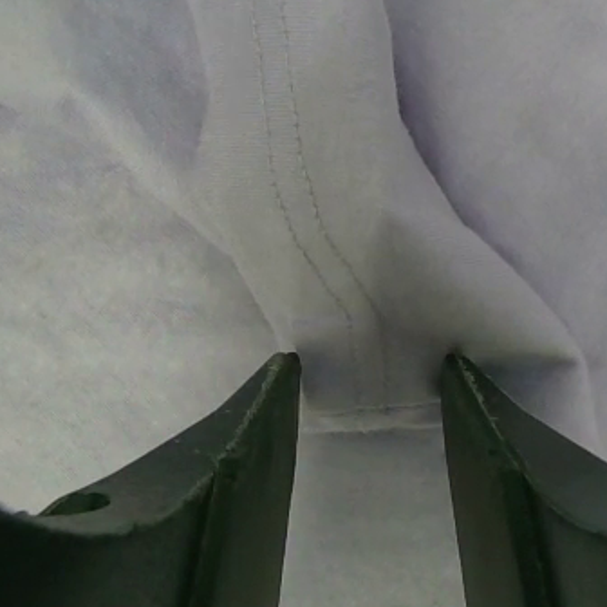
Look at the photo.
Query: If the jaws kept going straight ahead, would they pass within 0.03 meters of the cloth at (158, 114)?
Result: no
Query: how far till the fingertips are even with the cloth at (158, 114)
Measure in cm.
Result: 4.7 centimeters
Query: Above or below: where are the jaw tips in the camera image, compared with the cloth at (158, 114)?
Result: below
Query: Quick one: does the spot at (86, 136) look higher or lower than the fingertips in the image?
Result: higher
